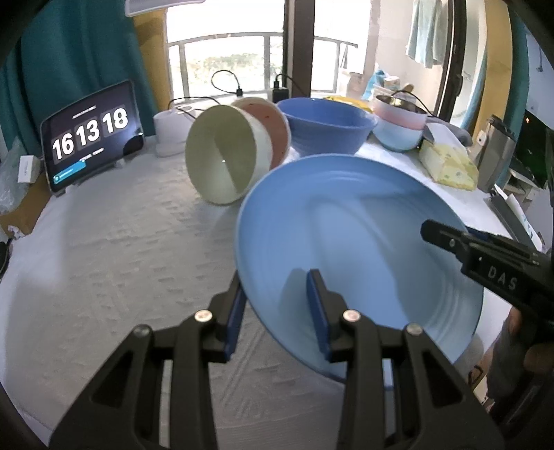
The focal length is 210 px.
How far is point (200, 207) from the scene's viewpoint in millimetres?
255

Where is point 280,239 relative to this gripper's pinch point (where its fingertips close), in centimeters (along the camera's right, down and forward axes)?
(0.4, -2.4, 1.6)

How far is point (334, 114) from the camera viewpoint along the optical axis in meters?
0.355

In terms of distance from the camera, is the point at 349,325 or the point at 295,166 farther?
the point at 295,166

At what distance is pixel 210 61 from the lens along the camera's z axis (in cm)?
138.7

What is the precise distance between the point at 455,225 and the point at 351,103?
0.401 m

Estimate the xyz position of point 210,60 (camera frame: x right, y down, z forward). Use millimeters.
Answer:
(-563, -1423, 1374)

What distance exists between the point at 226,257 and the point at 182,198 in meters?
0.122

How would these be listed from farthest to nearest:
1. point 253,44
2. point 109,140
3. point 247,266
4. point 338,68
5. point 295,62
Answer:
1. point 338,68
2. point 253,44
3. point 295,62
4. point 109,140
5. point 247,266

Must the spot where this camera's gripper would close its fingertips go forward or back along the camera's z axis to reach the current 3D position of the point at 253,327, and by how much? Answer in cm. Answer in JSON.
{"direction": "forward", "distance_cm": 2.5}

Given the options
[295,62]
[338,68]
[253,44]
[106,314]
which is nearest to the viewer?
[106,314]

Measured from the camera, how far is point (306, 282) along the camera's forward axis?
12.2 centimetres

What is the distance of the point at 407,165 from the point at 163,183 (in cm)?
43.5

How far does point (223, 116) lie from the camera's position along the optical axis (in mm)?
228

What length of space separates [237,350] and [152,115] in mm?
480

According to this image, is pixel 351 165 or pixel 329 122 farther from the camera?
pixel 329 122

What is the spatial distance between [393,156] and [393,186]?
0.231m

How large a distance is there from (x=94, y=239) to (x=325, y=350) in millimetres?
296

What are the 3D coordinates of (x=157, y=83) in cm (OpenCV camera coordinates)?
(-25.4, -30.1, 32.9)

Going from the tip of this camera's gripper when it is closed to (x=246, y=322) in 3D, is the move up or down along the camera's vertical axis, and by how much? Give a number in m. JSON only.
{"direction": "down", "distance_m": 0.046}

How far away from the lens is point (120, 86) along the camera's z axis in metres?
0.287

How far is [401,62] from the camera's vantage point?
62.06 inches

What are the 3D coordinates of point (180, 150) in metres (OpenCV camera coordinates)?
(-0.181, -0.140, 0.362)

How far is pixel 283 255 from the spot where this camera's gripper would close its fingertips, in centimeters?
1.6

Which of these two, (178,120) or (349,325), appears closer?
(349,325)

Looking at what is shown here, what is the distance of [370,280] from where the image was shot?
13.6 cm

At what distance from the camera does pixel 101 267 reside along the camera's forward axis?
7.11 inches
